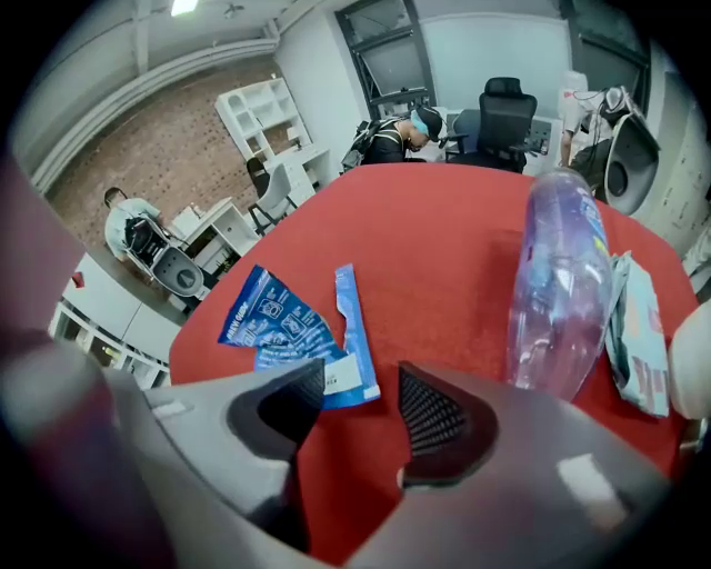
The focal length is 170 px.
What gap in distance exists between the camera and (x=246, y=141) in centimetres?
150.5

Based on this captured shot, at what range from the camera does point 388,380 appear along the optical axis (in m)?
0.105

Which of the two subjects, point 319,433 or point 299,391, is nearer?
point 299,391

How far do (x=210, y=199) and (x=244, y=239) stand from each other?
2.404 ft

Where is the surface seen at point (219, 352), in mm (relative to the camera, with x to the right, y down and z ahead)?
(-169, 87, 161)

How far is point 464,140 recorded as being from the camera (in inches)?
43.25

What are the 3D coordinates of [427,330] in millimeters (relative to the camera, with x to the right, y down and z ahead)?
(51, 37, 118)

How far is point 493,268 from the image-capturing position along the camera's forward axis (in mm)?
130

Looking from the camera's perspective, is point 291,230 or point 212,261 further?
point 212,261

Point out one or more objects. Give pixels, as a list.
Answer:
- torn blue plastic wrapper (291,328)

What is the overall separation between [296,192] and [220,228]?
3.683ft

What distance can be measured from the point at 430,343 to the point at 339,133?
9.963 ft

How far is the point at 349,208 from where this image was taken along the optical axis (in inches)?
10.61

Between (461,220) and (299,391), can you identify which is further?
(461,220)

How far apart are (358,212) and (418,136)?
1.136 metres

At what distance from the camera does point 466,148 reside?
1.151 meters

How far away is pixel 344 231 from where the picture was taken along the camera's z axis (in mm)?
229

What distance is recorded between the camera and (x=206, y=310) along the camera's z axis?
8.81 inches
